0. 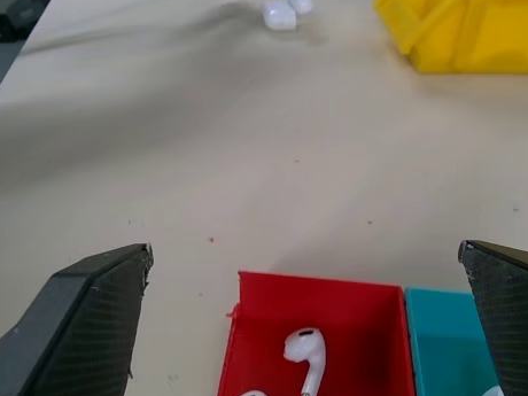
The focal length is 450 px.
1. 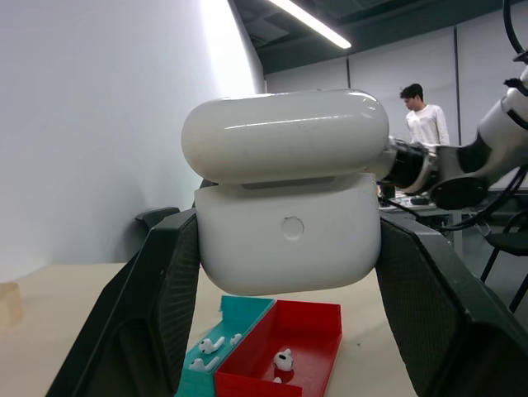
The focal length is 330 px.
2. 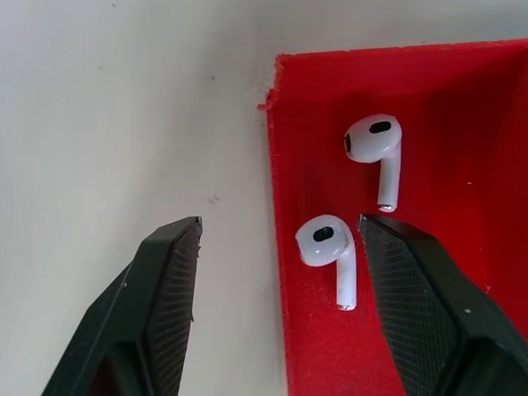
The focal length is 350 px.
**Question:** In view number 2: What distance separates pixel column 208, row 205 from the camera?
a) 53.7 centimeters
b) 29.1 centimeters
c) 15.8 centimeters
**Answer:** c

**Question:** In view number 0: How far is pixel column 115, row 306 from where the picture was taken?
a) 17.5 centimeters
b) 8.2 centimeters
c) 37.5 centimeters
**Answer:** b

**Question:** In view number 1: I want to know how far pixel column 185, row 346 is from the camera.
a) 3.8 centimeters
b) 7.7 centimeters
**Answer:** b

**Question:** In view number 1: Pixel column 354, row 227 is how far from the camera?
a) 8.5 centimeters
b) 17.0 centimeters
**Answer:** a

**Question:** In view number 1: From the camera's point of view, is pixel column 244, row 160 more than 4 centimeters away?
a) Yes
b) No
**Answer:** a

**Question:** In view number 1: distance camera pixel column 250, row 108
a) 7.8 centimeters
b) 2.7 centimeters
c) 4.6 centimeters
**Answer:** a

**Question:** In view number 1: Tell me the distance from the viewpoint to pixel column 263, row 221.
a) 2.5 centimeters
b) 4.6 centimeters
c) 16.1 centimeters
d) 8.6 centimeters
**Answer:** d

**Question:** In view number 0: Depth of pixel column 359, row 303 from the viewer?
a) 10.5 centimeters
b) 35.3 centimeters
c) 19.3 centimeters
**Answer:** c

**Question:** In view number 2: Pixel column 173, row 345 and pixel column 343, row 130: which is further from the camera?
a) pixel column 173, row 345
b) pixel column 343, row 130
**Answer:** b

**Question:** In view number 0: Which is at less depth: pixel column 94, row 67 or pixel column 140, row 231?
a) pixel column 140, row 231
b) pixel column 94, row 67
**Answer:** a

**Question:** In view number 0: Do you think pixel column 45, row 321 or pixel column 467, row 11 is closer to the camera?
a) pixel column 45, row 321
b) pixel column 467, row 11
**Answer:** a

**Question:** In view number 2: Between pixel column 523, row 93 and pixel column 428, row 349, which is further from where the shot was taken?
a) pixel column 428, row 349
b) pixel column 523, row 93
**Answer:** b

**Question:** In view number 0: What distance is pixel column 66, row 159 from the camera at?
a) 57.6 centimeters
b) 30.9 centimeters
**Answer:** b

